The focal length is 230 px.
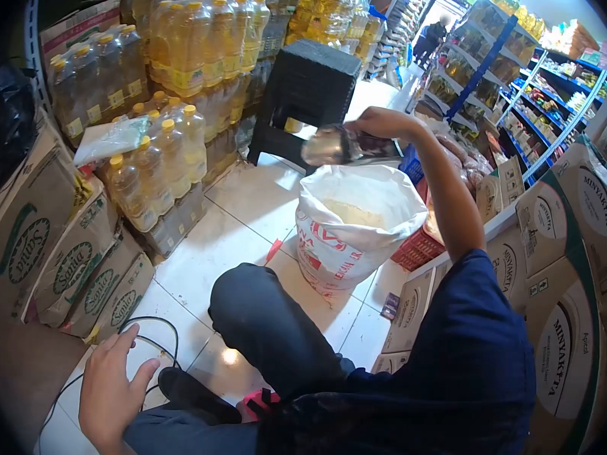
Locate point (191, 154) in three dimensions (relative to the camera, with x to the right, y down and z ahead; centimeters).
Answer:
(-29.9, -19.3, 54.5)

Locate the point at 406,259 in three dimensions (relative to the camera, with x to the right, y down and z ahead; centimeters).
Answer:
(45.9, 14.4, 96.6)

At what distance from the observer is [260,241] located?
2.947 feet

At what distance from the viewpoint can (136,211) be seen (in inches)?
17.93

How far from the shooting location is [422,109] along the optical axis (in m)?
1.432

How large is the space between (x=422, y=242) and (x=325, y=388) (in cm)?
71.8

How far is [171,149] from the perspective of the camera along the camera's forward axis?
46.6 centimetres

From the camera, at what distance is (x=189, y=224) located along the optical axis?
2.603 ft

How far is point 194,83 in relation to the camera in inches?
17.80

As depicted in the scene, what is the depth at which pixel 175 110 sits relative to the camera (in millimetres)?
461

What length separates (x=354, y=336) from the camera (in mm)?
790

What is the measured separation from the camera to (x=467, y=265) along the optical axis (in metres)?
0.273

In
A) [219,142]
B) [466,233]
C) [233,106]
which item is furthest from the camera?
[219,142]

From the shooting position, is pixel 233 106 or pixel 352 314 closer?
pixel 233 106

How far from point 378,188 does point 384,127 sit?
465 millimetres

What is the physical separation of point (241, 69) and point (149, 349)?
0.945 m

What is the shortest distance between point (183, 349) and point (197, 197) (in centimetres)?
52.1

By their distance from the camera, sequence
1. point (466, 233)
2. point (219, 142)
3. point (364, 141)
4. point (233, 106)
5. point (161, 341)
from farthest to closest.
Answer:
point (219, 142) → point (233, 106) → point (161, 341) → point (364, 141) → point (466, 233)

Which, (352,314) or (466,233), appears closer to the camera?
(466,233)

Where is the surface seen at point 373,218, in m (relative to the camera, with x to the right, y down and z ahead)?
(0.261, -0.034, 0.839)

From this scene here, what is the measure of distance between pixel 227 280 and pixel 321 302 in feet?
1.837

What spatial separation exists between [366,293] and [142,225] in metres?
0.826
